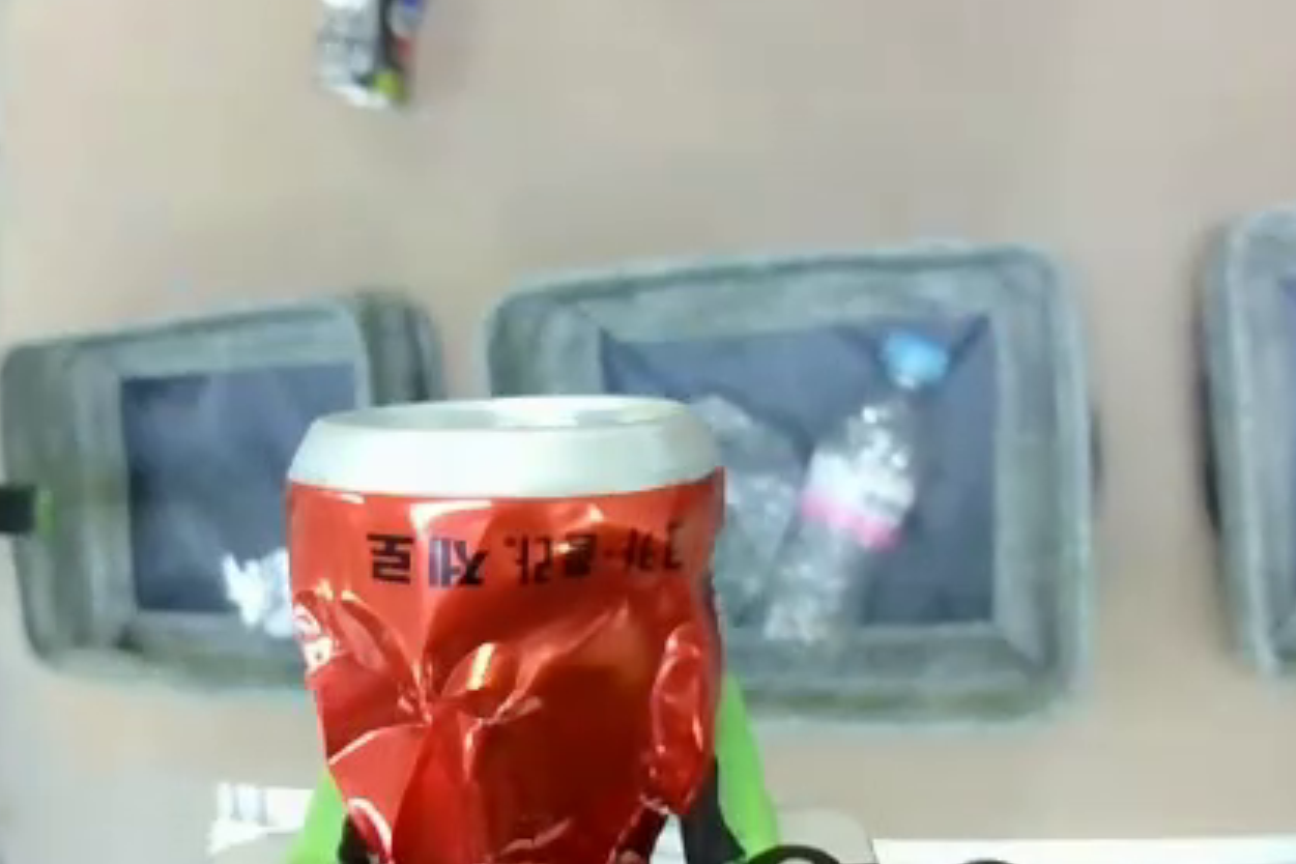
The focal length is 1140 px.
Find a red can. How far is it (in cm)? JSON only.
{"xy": [511, 750], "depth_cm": 11.4}
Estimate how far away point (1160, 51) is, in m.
0.485
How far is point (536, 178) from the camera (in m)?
0.626
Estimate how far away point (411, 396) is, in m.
0.631
